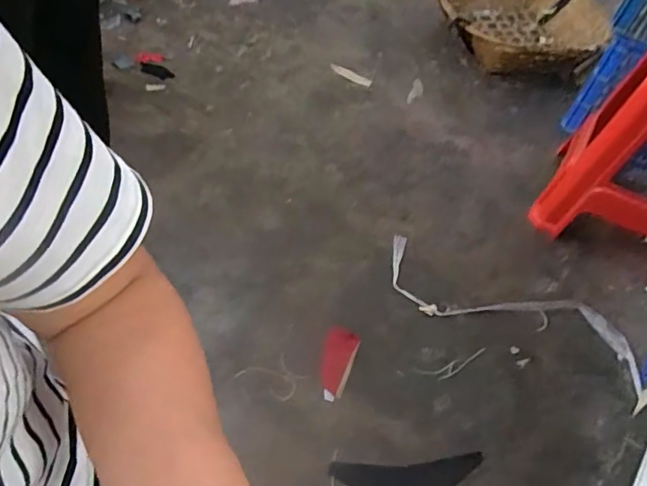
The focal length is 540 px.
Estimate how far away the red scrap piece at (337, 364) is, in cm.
115.5
